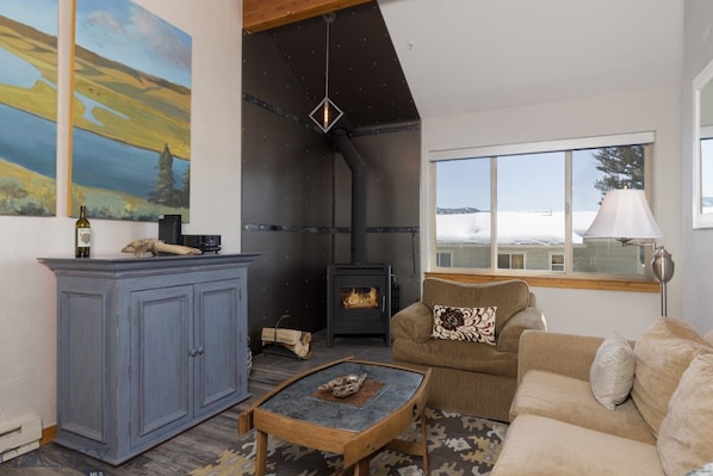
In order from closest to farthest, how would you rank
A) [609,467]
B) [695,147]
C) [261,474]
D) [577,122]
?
[609,467] → [261,474] → [695,147] → [577,122]

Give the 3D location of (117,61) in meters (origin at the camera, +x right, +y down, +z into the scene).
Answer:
(-1.58, -1.17, 2.56)

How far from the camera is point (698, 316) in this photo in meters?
2.59

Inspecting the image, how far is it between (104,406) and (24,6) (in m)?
2.17

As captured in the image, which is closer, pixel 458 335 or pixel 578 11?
pixel 458 335

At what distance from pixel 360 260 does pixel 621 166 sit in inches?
115

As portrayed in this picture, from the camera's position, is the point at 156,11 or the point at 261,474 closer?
the point at 261,474

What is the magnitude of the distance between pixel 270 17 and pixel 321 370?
3224 mm

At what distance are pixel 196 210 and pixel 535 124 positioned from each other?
12.0ft

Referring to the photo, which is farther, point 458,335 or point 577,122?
point 577,122

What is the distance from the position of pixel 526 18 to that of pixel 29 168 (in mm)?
3980

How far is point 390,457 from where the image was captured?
2.07 meters

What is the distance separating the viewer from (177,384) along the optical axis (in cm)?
231

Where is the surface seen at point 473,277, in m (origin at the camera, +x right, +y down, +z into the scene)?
(1.36, 0.46, 4.61)

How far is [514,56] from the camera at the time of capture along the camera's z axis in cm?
397

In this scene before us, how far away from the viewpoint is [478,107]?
461 cm

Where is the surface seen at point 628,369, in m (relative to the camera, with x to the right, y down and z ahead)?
(1.22, 0.59, 1.80)

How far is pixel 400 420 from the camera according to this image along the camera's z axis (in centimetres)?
167

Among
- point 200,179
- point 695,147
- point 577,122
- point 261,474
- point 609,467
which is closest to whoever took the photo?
point 609,467

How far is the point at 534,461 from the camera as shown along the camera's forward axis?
132 cm

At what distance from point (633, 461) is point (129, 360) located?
7.32 feet

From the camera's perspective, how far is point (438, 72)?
431 centimetres

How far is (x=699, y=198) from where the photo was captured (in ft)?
8.24
